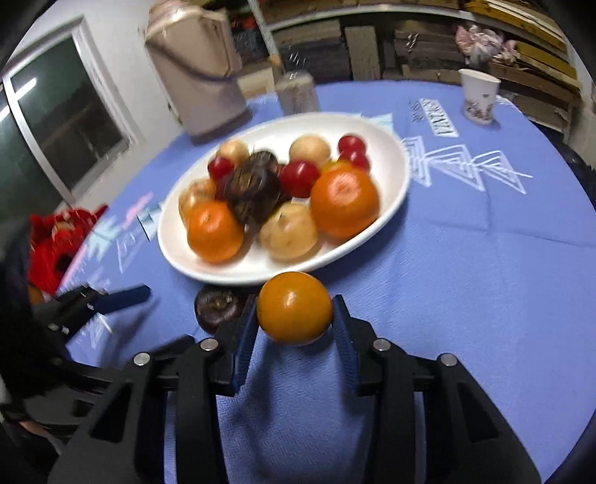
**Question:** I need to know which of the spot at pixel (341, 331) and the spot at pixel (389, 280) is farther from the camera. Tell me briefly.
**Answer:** The farther one is the spot at pixel (389, 280).

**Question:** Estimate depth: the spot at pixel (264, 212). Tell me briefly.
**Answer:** Its depth is about 154 millimetres.

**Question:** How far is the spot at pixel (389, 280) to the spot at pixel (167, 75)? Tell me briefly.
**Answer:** Approximately 518 millimetres.

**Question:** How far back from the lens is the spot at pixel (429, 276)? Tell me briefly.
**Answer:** Looks like 136 millimetres.

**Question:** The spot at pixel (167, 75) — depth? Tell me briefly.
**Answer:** Estimated at 313 millimetres.

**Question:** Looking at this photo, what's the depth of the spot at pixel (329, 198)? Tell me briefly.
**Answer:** The depth is 134 millimetres.

